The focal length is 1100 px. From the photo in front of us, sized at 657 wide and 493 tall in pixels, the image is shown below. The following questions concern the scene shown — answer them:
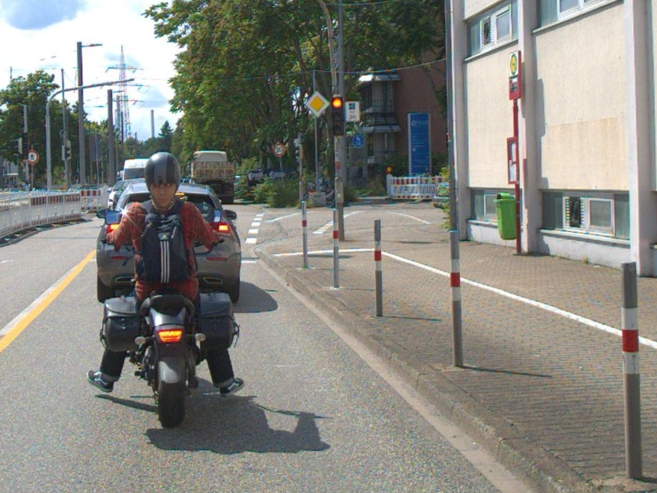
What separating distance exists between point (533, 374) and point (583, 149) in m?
9.25

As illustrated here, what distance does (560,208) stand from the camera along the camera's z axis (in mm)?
18589

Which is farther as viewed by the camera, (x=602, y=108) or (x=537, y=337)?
(x=602, y=108)

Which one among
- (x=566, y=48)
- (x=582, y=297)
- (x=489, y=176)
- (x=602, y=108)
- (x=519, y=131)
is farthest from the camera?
(x=489, y=176)

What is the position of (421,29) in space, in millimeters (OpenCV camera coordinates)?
(4432, -9874, 52981)

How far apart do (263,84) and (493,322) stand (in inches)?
2680

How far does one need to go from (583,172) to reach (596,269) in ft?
5.98

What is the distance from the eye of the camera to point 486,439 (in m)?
6.54

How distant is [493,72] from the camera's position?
2083 cm

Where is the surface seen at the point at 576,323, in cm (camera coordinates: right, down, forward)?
(225, 66, 1040)

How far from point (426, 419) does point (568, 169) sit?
10.6 m

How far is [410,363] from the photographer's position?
863cm

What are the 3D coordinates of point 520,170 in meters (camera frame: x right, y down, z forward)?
(3.15, -1.21, 18.61)

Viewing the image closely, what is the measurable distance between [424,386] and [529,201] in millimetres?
10973

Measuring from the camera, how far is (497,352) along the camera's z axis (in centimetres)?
882

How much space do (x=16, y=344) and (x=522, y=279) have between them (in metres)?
7.11

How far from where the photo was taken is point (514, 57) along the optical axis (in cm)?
1850

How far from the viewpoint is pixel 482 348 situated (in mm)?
9184

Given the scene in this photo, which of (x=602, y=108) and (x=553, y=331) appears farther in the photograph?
(x=602, y=108)

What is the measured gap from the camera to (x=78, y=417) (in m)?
6.93

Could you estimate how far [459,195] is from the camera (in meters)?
23.0

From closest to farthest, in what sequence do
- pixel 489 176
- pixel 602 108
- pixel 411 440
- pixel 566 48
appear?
pixel 411 440 < pixel 602 108 < pixel 566 48 < pixel 489 176

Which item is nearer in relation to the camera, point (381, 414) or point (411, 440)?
point (411, 440)
